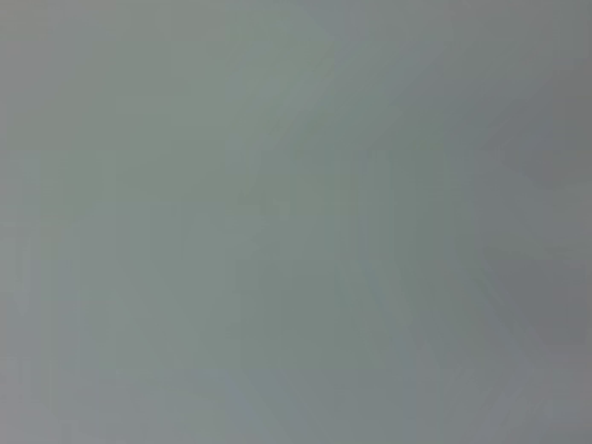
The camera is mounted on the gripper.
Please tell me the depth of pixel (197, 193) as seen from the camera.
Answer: ~22 cm
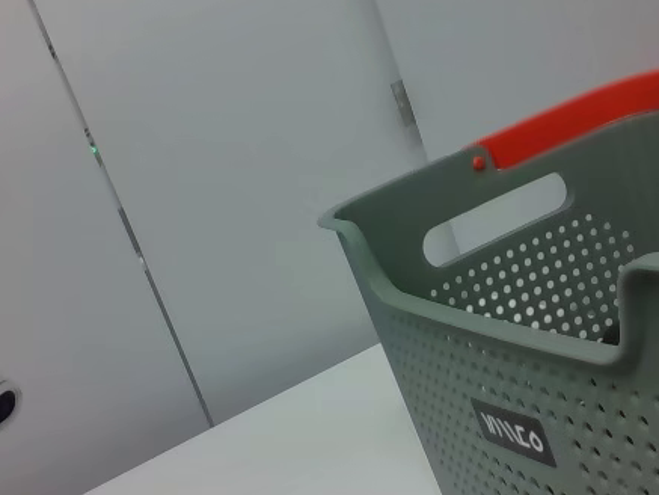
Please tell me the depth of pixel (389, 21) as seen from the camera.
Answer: ~87 cm
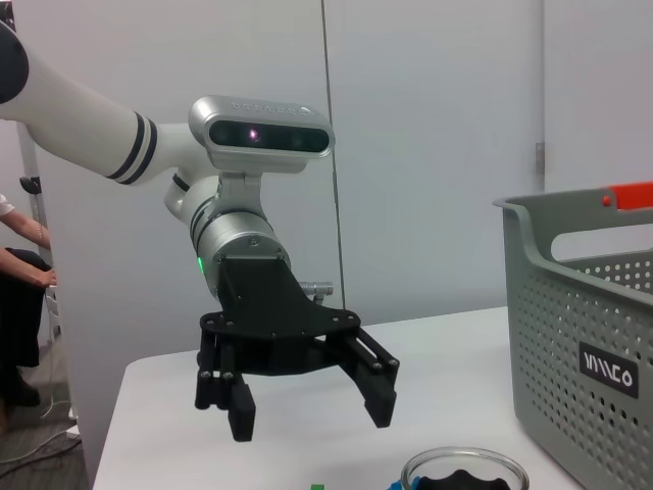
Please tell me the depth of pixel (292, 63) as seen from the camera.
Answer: ~83 cm
